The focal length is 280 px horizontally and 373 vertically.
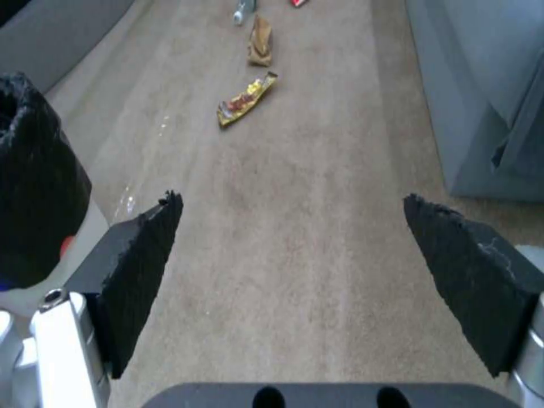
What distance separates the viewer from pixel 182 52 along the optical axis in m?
0.986

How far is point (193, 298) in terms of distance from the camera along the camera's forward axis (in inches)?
20.43

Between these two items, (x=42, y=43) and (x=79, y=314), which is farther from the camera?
(x=42, y=43)

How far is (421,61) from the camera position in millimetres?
719

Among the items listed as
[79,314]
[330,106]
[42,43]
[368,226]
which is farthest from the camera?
[42,43]

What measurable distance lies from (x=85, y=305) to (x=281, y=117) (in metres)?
0.700

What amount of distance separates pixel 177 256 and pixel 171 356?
151mm

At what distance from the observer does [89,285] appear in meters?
0.071

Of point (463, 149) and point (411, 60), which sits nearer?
point (463, 149)

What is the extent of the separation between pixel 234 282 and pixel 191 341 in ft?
0.349

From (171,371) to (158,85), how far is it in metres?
0.704

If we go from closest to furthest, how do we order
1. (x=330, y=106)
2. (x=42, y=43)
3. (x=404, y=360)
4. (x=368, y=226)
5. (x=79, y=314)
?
(x=79, y=314)
(x=404, y=360)
(x=368, y=226)
(x=330, y=106)
(x=42, y=43)

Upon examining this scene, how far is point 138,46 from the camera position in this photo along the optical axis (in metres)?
1.059

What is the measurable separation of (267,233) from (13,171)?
408 mm

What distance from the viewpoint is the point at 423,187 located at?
566 mm

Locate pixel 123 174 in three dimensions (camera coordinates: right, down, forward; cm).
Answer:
(-38.7, -6.2, 71.5)

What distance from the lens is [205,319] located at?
1.627ft

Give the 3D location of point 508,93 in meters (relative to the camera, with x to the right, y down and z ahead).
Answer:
(0.317, -0.113, 0.367)

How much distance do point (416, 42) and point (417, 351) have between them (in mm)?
643

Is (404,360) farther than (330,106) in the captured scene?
No

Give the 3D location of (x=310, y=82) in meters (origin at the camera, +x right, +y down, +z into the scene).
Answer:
(0.109, -0.266, 0.793)

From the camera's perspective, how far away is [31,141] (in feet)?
1.366

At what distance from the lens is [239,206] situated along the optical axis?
2.000 ft
